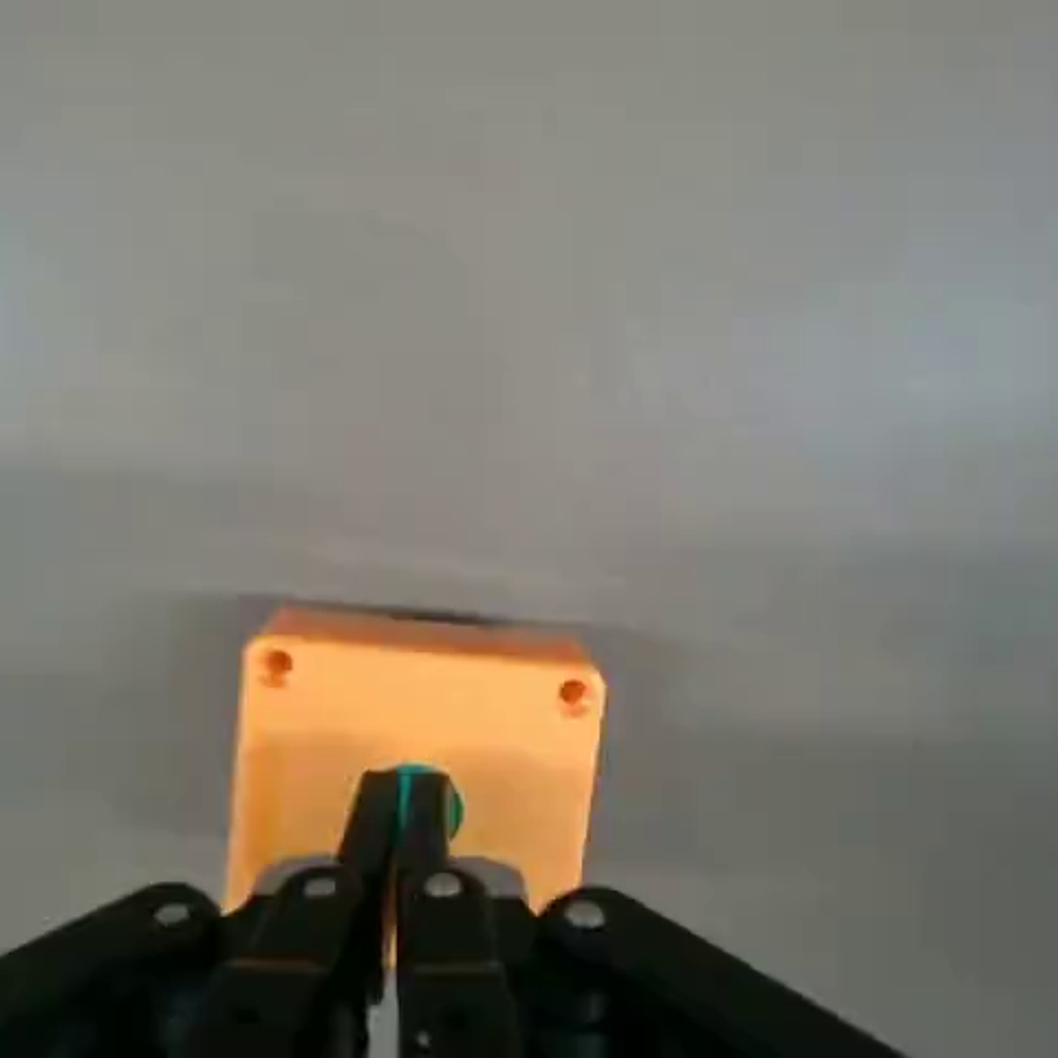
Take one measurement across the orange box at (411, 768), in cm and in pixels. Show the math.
Physical span ≈ 7.2 cm
Edge pixels: (238, 755), (591, 783)
Apparent span = √((591 − 238)² + (783 − 755)²) = 354 px
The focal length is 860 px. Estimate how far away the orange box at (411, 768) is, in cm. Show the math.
Distance from the camera = focal length × physical span / apparent span = 860 × 7.2 / 354 = 17.5 cm
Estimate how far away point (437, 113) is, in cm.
25.1
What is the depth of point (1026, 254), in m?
0.260
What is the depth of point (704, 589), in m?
0.269
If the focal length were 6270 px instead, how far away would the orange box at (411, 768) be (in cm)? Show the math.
Distance from the camera = focal length × physical span / apparent span = 6270 × 7.2 / 354 = 127.5 cm
